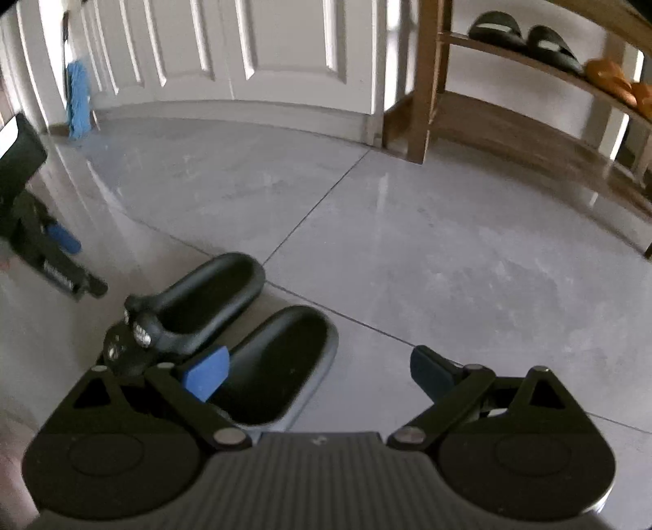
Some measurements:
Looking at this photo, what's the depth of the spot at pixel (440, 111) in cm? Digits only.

54.7

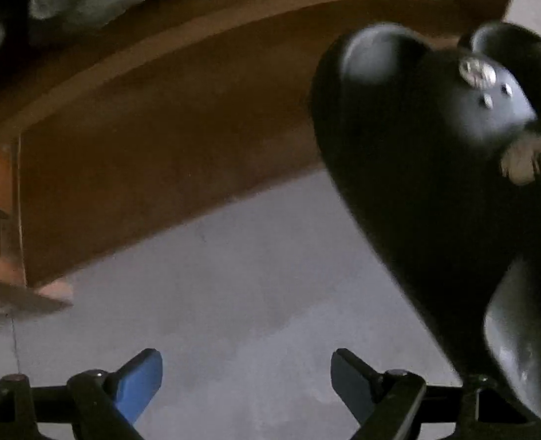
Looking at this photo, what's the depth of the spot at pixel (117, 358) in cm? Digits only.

39.7

